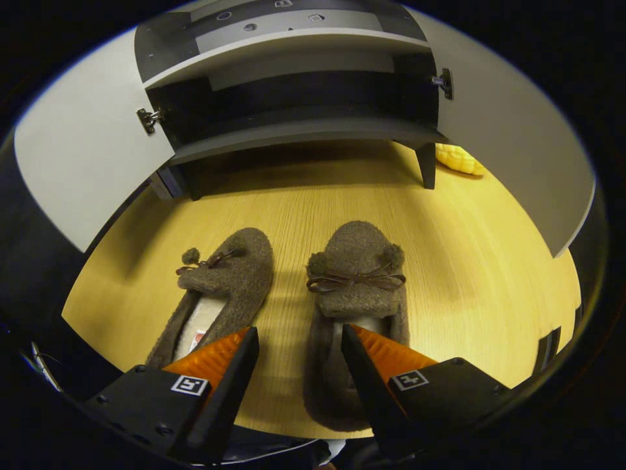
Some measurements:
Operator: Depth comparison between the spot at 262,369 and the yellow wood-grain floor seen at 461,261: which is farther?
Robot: the yellow wood-grain floor seen at 461,261
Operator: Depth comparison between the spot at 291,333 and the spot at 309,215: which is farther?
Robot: the spot at 309,215
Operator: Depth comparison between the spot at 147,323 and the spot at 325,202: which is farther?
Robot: the spot at 325,202
